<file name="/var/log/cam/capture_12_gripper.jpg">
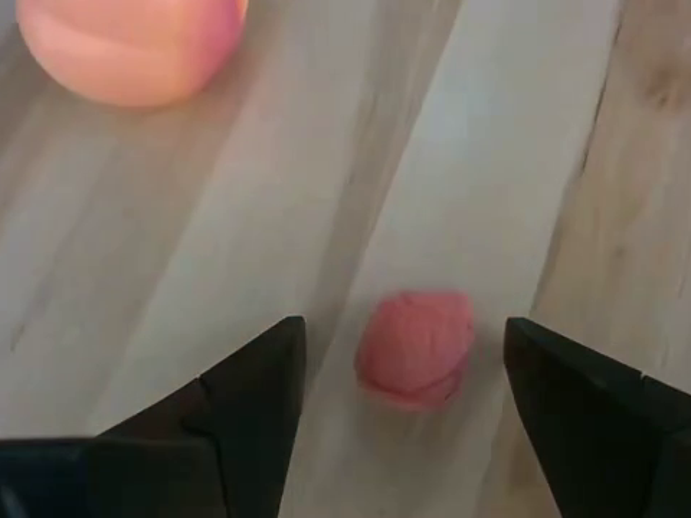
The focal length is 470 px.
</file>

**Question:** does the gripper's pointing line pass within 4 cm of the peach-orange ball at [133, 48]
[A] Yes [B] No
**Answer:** [B] No

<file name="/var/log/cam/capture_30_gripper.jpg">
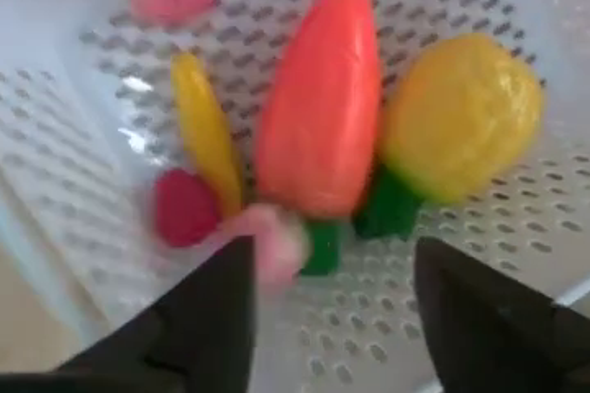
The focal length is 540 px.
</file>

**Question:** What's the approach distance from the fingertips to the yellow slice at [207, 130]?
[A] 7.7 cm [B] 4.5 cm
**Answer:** [A] 7.7 cm

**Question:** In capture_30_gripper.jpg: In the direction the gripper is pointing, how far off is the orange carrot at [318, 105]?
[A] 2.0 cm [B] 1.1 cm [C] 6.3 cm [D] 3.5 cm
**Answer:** [C] 6.3 cm

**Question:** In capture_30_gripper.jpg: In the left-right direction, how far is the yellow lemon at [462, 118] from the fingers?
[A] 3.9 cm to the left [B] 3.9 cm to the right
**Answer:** [B] 3.9 cm to the right

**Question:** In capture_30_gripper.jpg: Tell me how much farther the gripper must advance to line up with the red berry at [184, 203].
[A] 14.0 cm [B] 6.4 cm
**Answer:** [B] 6.4 cm

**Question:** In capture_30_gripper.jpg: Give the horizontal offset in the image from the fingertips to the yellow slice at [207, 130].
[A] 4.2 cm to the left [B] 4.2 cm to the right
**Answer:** [A] 4.2 cm to the left

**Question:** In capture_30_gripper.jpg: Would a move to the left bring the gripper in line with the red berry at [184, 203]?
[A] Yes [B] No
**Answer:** [A] Yes

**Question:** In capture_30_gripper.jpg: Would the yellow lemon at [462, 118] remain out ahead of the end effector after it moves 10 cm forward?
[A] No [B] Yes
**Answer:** [A] No

